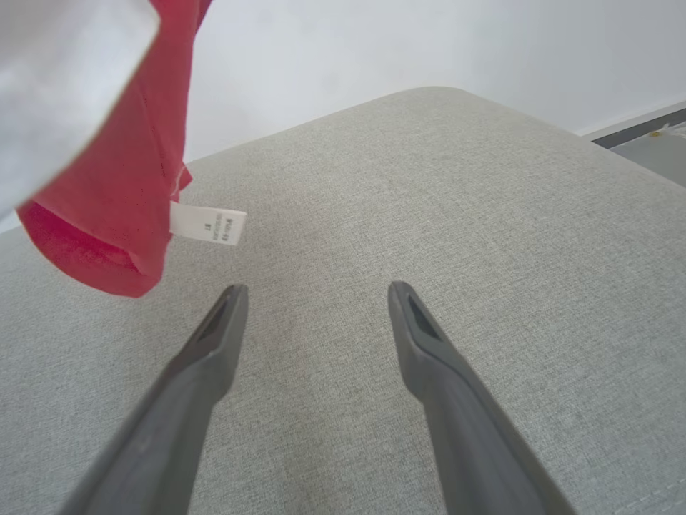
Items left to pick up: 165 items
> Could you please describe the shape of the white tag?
The white tag is a flat, roughly rectangular strip.
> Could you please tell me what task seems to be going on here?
The gripper seems to be about to handle the red fabric item over the grey fabric surface, though it isn't holding anything between its fingers yet.
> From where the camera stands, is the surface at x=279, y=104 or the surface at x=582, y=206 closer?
The surface at x=582, y=206 is nearer the lens.
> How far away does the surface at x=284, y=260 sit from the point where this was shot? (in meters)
Around 0.254 meters.
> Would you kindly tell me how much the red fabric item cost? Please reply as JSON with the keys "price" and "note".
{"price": null, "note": "The price can't be told from the photo."}
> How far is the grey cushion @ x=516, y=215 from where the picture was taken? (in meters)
Roughly 0.254 meters from the viewpoint.
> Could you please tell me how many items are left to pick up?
There are 165 items left to pick up.
